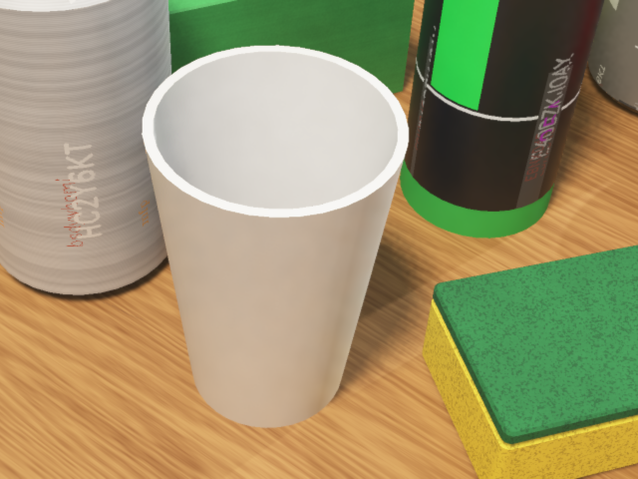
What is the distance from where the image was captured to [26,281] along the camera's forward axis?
0.42 m

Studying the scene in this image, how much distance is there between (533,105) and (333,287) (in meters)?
0.12

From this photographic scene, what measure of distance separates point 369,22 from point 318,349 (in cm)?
18.0

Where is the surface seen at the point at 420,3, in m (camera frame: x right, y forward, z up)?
(0.051, 0.573, 0.119)

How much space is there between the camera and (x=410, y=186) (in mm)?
463

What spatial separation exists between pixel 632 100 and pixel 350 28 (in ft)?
0.44

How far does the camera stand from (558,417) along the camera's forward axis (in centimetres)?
35.0

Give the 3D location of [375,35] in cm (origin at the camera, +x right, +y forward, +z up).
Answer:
(2.4, 49.0, 8.8)

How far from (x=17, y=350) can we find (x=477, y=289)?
163mm

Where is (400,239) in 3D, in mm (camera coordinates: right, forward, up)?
(32, 454, 0)

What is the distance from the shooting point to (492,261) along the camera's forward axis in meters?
0.45

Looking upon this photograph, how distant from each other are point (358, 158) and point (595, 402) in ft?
0.35

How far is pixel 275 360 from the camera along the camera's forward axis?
35.5cm

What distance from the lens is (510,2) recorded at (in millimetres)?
379

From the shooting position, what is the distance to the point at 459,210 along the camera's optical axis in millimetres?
449

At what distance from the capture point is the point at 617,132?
1.671 feet

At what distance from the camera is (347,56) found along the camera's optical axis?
49.1 centimetres

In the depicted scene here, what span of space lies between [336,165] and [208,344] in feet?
0.23
